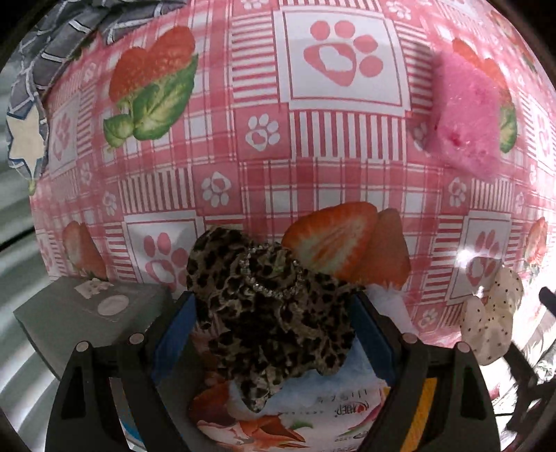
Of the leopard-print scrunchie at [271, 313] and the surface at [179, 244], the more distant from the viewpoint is the surface at [179, 244].
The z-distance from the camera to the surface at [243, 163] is 10.7 cm.
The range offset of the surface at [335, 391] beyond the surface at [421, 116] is 2.3 cm.
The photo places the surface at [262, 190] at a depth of 11.1 cm.
